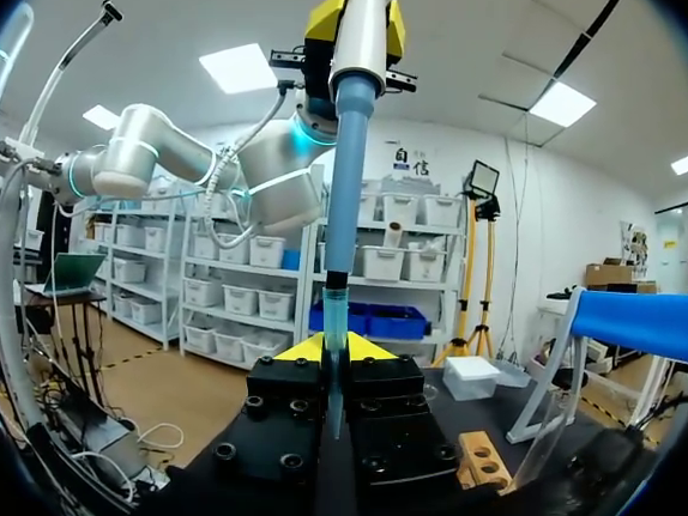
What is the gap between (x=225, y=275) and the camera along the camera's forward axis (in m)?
2.443

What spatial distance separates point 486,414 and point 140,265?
3.370 m

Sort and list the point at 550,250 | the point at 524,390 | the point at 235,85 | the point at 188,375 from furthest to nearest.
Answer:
1. the point at 550,250
2. the point at 235,85
3. the point at 188,375
4. the point at 524,390

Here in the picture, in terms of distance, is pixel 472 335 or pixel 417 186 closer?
pixel 472 335

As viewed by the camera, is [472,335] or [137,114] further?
[472,335]

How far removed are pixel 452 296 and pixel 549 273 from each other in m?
1.338

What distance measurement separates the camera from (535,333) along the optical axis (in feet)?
7.053

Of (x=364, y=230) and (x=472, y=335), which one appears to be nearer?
(x=472, y=335)

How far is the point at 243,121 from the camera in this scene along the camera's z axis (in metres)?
2.572

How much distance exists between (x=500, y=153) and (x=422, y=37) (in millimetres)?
1656

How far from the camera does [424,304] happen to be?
230.6 centimetres

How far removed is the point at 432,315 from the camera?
2.286 m

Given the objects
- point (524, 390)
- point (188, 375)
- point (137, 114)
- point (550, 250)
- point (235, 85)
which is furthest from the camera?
point (550, 250)

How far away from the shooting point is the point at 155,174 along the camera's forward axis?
8.624ft

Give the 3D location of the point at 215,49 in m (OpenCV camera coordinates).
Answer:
(-1.064, -1.713, 1.347)

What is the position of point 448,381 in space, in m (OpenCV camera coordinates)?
(0.256, 0.304, 0.528)

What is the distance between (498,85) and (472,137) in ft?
2.703

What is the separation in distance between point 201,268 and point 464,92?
3198 mm

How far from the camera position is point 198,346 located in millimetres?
1907

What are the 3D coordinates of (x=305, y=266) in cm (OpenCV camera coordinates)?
(-28.9, 6.3, 186.6)

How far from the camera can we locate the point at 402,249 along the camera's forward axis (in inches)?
67.64

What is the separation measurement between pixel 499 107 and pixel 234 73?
252.8 centimetres

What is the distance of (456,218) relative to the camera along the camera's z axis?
1793 mm
